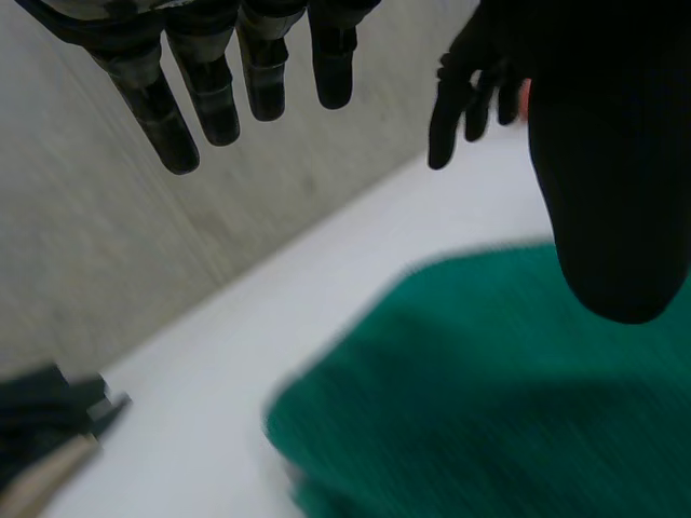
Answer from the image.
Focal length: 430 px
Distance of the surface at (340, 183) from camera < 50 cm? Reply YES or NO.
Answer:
NO
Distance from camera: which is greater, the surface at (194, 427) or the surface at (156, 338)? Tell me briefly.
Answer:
the surface at (156, 338)
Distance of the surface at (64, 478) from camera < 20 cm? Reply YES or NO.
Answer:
NO
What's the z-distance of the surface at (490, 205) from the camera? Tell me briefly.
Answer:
42.5 cm, roughly.
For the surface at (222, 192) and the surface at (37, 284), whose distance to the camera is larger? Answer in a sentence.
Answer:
The more distant is the surface at (222, 192).
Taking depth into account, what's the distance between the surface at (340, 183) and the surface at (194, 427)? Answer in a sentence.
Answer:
The distance is about 52.6 cm.
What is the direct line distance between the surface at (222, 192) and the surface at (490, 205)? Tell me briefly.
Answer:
Roughly 42.1 cm in a straight line.
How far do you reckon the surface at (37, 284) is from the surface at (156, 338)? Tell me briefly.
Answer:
Roughly 16.8 cm in a straight line.
